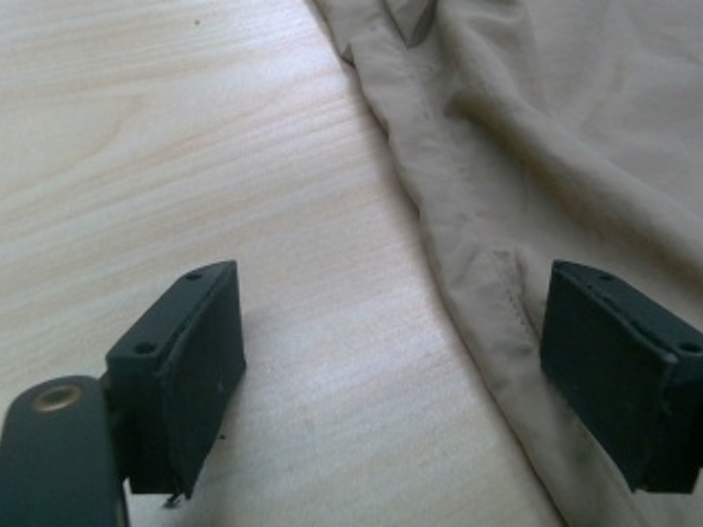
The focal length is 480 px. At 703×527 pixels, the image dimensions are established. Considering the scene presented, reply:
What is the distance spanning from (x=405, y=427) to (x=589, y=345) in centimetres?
4.4

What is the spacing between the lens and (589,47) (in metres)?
0.174

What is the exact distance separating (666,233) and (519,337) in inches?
1.90

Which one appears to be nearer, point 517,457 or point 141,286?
point 517,457

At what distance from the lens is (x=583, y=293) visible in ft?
0.271

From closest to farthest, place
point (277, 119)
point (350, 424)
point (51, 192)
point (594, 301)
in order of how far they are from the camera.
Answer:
point (594, 301) < point (350, 424) < point (51, 192) < point (277, 119)

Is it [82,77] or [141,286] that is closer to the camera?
[141,286]

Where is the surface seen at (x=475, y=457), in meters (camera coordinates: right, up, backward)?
(0.027, -0.043, -0.104)

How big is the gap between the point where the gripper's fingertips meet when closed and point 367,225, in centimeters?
2.7

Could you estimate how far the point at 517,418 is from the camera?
93 mm

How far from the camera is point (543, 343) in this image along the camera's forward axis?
96 mm

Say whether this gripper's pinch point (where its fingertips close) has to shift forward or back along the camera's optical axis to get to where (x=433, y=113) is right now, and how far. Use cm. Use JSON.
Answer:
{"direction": "forward", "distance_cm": 3.2}

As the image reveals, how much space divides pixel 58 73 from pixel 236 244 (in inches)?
3.46

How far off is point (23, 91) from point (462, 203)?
0.451 ft

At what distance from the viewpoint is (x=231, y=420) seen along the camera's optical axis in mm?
104

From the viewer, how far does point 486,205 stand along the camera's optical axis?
4.97 inches

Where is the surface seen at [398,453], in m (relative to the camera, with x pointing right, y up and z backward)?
(0.010, -0.041, -0.104)

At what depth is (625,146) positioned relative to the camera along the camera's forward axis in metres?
0.151

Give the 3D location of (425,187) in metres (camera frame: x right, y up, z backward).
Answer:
(0.020, 0.020, -0.127)

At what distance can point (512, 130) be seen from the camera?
0.130 meters

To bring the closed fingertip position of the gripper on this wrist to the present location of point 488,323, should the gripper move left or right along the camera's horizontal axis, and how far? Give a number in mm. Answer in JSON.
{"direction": "right", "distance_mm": 21}

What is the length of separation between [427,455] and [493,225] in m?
0.058

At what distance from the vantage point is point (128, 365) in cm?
6.2

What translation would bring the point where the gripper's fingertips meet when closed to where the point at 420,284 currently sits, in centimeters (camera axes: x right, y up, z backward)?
(0.9, 0.2, -0.8)

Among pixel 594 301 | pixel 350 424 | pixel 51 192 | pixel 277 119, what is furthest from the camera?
pixel 277 119

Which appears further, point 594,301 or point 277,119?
point 277,119

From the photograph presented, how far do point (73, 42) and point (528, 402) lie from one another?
176 mm
